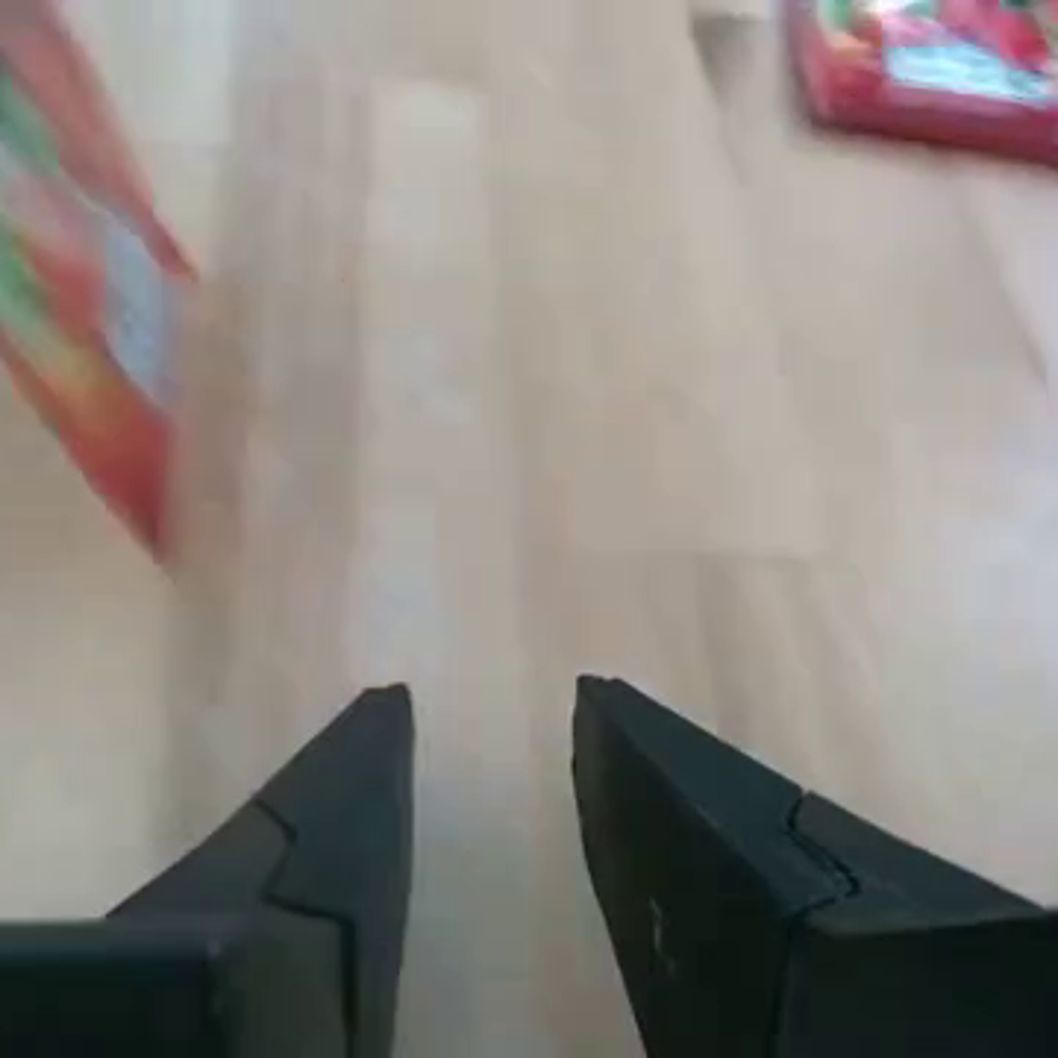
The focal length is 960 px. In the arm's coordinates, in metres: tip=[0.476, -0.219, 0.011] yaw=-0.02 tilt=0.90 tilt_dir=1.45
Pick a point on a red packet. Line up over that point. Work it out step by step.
Red packet: at (947, 72)
Spot straight below the gripper: (463, 744)
Error right in the image ≈ 0.100 m
Error up in the image ≈ 0.136 m
Image right, in the arm's axes = (cos(yaw), sin(yaw)) = (cos(-0.02), sin(-0.02)) = (1.000, -0.020)
Image up, in the arm's axes = (-sin(yaw), cos(yaw)) = (0.020, 1.000)
Move = error right * image right + error up * image up = 0.100 * (1.000, -0.020) + 0.136 * (0.020, 1.000) = (0.103, 0.134) m
Target = tip + move = (0.476, -0.219) + (0.103, 0.134) = (0.579, -0.085) m
Length of the move = sqrt(0.103^2 + 0.134^2) = 0.169 m
Lined up to begin with (within 0.02 m)? 0.169 >= 0.02, so no
